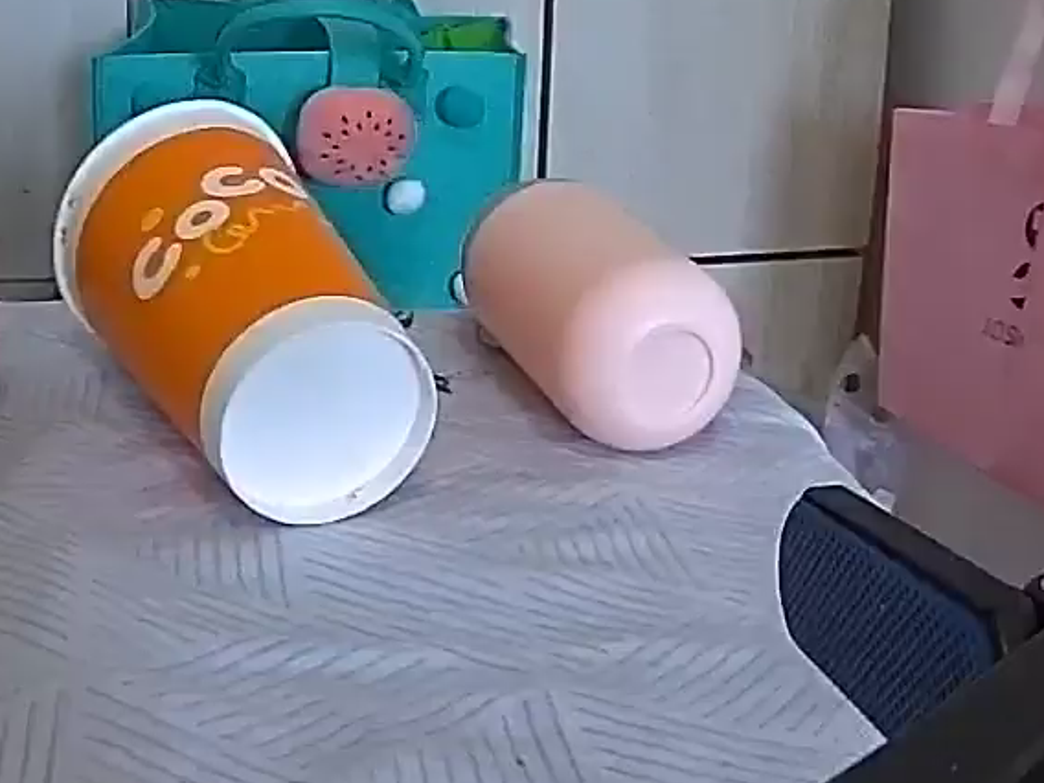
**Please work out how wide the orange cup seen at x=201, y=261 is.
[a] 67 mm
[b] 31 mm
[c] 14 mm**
a

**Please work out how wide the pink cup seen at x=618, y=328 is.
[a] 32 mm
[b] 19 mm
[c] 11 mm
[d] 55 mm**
d

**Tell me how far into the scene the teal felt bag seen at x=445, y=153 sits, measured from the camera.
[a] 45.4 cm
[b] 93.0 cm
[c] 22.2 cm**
b

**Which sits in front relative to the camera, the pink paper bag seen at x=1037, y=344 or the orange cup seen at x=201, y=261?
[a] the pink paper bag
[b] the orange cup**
b

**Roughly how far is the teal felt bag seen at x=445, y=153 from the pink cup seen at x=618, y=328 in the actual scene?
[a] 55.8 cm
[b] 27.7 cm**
a

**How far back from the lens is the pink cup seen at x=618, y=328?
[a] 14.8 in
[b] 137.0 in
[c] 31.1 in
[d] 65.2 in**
a

